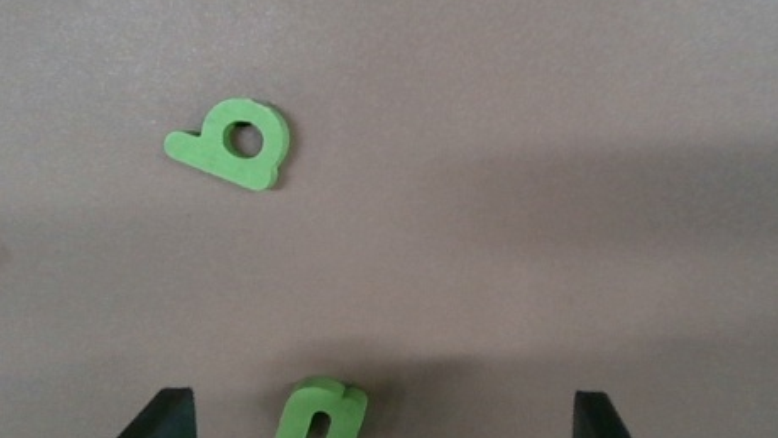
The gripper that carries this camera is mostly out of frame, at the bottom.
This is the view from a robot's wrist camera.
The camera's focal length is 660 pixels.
Tell me the distance between the camera and the small green letter @ (320, 394). Use cm.
=> Approximately 19.3 cm
Sideways distance, fingertips to the small green letter @ (320, 394), in cm?
=> Left: 2.1 cm
